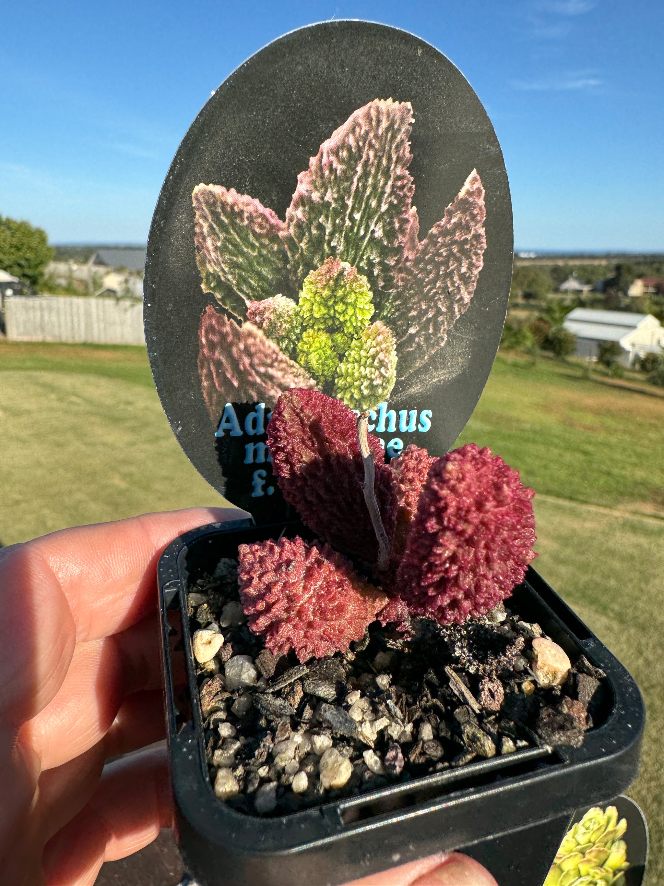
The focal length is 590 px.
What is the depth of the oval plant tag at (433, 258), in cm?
13.2
